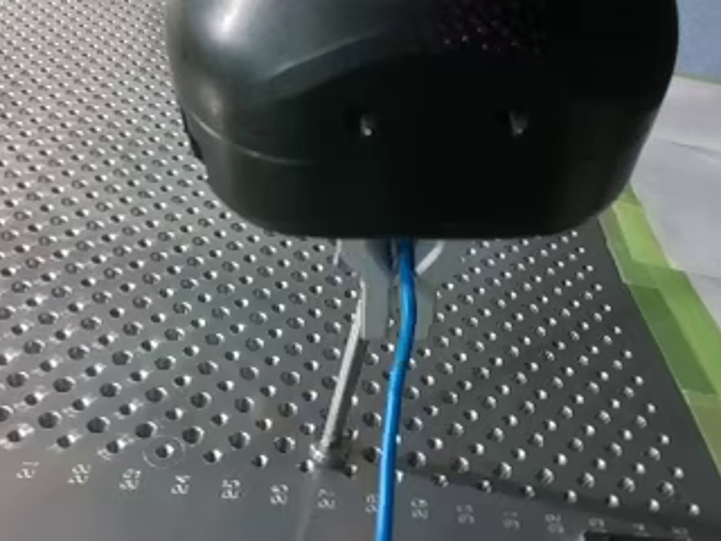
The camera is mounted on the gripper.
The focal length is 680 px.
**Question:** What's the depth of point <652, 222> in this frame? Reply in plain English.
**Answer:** The camera depth at point <652, 222> is 52.9cm.

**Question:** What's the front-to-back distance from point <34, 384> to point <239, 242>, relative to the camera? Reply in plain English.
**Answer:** Subtracting the depth of point <34, 384> from that of point <239, 242> gives 10.9cm.

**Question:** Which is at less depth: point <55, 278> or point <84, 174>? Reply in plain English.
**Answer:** Between point <55, 278> and point <84, 174>, the one that comes first in depth is point <55, 278>.

